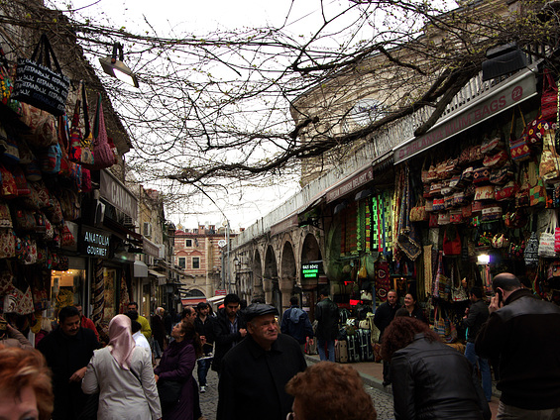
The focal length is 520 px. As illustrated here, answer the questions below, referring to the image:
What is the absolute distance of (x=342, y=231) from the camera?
44.8ft

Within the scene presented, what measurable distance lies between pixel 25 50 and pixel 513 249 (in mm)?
6704

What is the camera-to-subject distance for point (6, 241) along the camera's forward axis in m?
4.34

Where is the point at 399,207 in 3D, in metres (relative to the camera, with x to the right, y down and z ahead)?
(2.14, -0.04, 9.21)

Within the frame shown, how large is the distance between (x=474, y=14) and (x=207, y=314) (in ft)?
19.8

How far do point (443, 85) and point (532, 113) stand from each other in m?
1.51

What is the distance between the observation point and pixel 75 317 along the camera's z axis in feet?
15.9

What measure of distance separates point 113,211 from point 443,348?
8209 millimetres

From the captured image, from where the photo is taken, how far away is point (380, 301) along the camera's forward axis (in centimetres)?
1144

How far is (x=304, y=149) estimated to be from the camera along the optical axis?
28.5ft

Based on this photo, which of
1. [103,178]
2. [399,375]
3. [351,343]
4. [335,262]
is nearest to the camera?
[399,375]

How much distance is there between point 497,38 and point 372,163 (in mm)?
3480

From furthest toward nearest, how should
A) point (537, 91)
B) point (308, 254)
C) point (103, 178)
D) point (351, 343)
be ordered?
point (308, 254), point (351, 343), point (103, 178), point (537, 91)

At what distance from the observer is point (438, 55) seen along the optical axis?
23.9ft

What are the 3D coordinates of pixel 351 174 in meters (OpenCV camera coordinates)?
(1.44, -0.71, 10.40)

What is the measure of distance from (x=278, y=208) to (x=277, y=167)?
11600 mm

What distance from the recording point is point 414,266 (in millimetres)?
9626

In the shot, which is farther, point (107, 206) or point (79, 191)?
point (107, 206)

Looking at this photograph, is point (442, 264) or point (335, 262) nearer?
point (442, 264)

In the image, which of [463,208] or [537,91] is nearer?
[537,91]

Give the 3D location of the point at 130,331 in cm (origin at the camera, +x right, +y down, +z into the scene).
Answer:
(-115, 93, 394)

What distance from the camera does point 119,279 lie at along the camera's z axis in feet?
41.2

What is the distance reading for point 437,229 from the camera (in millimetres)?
8541
